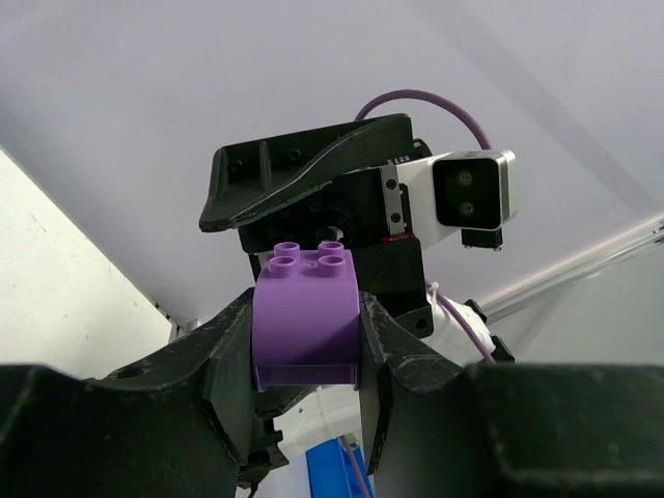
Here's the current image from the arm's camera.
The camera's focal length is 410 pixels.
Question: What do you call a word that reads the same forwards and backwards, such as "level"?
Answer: It is called a palindrome.

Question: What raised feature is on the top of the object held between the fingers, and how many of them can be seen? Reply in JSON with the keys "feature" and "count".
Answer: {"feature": "round studs", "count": 4}

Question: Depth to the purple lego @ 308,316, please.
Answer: 0.120 metres.

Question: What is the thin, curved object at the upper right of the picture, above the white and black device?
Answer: It is a purple cable.

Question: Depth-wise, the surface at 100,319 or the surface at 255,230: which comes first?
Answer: The surface at 255,230.

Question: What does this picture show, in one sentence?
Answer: A purple toy brick with studs on top is held between the dark fingers of a gripper, with a black and white robotic device and pale surfaces behind it.

